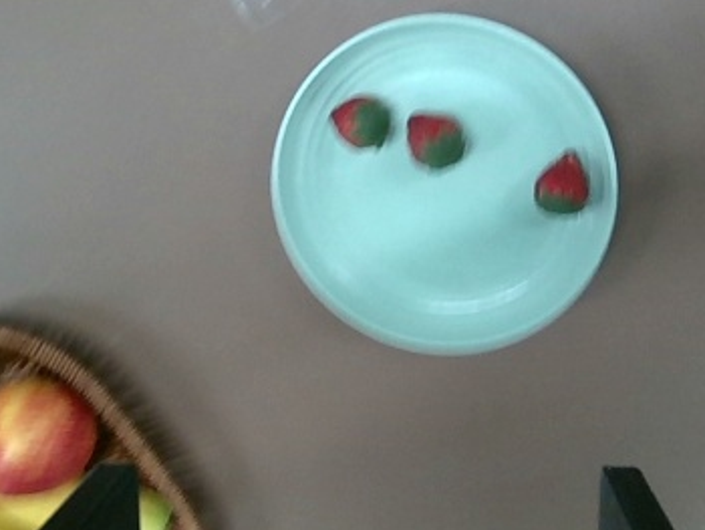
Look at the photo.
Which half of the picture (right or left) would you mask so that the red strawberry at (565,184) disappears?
right
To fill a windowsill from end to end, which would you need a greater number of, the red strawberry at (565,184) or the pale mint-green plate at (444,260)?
the red strawberry
